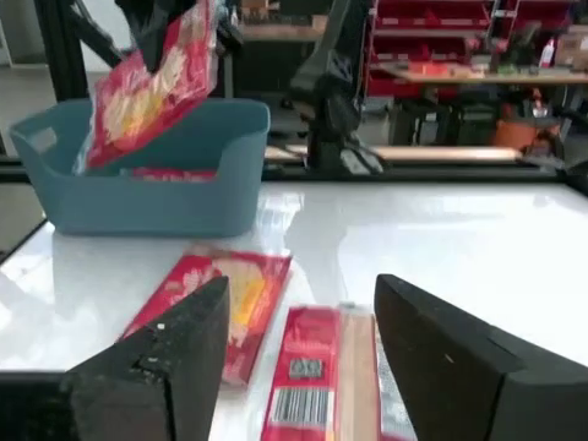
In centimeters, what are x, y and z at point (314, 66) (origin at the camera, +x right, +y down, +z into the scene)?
(2.6, -20.4, 53.0)

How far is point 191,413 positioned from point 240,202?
0.346 metres

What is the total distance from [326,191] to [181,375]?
1.633 ft

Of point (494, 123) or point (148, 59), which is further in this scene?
point (494, 123)

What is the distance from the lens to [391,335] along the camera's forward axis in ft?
0.316

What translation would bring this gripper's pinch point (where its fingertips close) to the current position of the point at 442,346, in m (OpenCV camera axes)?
(0.025, 0.004, -0.035)

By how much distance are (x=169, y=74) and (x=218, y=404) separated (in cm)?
25.9

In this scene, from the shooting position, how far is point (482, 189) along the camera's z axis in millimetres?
577

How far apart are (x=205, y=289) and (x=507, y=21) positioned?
4.233 m

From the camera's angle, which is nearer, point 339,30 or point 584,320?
point 584,320

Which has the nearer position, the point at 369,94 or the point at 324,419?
the point at 324,419

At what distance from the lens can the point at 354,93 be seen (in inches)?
22.32

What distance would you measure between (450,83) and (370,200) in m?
2.728

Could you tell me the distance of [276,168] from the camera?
1.935ft

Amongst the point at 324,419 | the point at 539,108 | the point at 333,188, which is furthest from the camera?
the point at 539,108

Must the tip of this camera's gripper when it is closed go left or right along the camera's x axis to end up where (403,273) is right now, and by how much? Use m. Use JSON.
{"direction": "right", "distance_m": 0.103}

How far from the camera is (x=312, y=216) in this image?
0.489 metres

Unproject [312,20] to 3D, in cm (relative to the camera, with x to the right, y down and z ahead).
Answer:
(11.4, -125.4, 249.5)

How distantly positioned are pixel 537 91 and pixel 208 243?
120.29 inches

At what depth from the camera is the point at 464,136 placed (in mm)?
2724

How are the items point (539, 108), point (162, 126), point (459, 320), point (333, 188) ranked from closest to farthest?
point (459, 320)
point (162, 126)
point (333, 188)
point (539, 108)

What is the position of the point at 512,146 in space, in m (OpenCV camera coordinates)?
(1.423, -0.485, 2.702)

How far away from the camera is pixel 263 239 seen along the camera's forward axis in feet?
1.427

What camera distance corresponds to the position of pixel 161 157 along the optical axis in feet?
1.778

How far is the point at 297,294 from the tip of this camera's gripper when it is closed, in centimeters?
24.8

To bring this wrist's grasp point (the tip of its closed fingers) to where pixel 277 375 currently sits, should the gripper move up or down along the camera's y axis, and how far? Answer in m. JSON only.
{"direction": "down", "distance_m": 0.083}

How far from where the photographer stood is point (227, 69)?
93.04 inches
